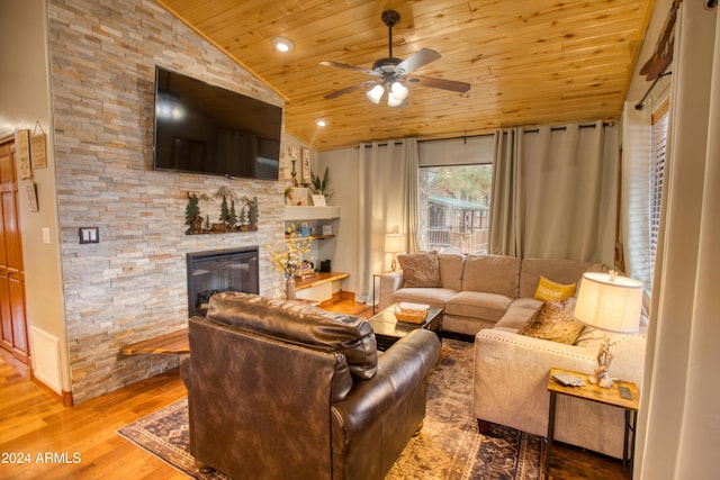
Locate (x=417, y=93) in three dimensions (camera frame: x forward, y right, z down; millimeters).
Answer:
(3912, 638, -1610)

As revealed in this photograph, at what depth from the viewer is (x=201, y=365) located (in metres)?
1.82

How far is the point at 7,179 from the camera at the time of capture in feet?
10.4

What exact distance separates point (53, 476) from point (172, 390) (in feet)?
3.21

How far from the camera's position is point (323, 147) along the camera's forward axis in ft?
19.5

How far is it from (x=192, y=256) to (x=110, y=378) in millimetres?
1179

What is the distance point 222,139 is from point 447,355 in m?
3.11

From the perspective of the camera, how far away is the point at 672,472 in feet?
3.62

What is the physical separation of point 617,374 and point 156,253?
3.48m

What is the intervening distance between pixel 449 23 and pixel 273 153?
224 centimetres

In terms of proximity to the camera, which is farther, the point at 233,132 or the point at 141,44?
the point at 233,132

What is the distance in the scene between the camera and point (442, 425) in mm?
2418

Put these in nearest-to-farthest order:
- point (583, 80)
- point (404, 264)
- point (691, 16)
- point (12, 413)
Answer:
1. point (691, 16)
2. point (12, 413)
3. point (583, 80)
4. point (404, 264)

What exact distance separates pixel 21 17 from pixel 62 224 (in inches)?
65.4

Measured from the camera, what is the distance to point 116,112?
2.85 m

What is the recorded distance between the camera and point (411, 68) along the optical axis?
2.32 metres

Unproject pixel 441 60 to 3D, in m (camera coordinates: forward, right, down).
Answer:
(3.23, 0.74, -1.64)

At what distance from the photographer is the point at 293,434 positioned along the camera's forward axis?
1.53m

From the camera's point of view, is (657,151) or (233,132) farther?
(233,132)

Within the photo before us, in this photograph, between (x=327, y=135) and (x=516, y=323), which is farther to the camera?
(x=327, y=135)

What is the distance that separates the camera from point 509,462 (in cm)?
206

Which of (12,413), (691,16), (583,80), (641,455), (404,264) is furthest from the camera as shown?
(404,264)

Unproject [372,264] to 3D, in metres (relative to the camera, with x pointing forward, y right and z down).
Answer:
(5.61, 0.20, 0.39)
